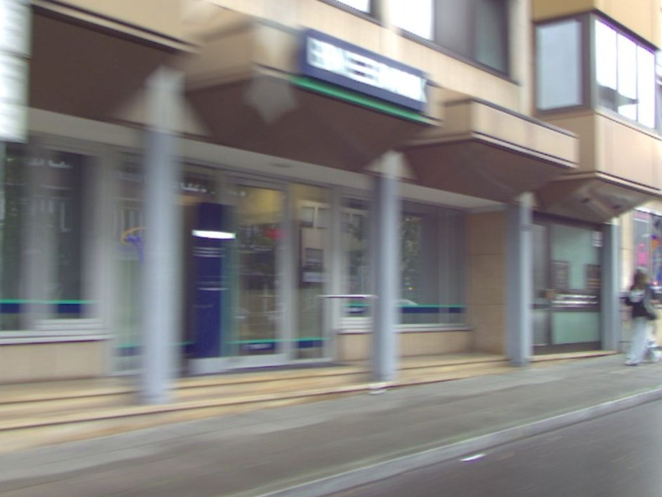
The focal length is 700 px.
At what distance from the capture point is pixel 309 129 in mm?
7663

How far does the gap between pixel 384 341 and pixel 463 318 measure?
3.59 meters

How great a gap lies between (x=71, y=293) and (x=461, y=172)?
18.1 ft

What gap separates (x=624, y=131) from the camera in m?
12.5

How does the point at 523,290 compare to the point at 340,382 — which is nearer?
the point at 340,382

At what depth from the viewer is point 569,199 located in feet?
41.1

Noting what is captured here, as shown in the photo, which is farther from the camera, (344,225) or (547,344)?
(547,344)

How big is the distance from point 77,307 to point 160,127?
6.60 ft

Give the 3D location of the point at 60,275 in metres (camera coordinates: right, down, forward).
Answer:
(-2.95, 0.28, 7.36)

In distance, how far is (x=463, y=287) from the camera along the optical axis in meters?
12.6

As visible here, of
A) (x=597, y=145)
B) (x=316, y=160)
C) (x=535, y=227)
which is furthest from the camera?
(x=535, y=227)

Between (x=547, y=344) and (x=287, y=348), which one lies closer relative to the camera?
(x=287, y=348)

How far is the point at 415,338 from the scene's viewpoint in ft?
37.0

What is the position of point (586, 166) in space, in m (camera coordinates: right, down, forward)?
(4.04, -1.25, 11.89)

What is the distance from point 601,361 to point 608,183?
2934 millimetres

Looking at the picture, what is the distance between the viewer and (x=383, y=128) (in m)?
8.20

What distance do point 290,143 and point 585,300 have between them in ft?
27.2

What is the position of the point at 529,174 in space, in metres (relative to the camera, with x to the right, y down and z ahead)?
(2.89, -1.04, 10.83)

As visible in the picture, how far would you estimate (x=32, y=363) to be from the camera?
663 centimetres

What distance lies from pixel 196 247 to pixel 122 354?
1450 mm

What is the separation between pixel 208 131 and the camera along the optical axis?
23.7 ft

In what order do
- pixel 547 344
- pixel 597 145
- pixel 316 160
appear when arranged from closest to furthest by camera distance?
pixel 316 160 → pixel 597 145 → pixel 547 344

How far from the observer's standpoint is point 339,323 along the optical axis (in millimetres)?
10004
